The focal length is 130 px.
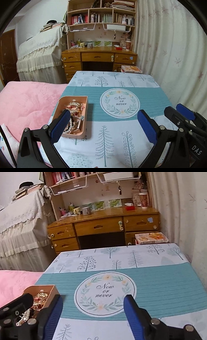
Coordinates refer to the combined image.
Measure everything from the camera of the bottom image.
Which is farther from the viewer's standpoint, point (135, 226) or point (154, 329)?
point (135, 226)

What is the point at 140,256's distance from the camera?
541 millimetres

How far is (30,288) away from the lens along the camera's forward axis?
0.397 meters

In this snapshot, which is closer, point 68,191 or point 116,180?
point 116,180

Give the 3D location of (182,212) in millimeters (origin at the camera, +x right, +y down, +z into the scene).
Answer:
(439, -244, 566)

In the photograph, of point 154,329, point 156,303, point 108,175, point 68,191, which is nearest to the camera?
point 154,329

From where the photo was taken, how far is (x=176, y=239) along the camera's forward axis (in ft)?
2.570

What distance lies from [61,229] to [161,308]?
1227 millimetres

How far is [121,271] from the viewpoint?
0.473 m

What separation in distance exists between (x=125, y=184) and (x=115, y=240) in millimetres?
781

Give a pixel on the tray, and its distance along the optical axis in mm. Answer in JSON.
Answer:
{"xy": [54, 290], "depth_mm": 373}

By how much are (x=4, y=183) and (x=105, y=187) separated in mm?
1769

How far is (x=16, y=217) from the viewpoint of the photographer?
1.334 m

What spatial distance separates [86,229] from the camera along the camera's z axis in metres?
1.235

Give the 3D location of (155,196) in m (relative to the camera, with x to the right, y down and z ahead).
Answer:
(0.532, -0.607, 1.089)

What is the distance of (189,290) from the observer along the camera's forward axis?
315 mm

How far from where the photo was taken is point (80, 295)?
395 millimetres

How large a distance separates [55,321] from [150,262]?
46.1cm
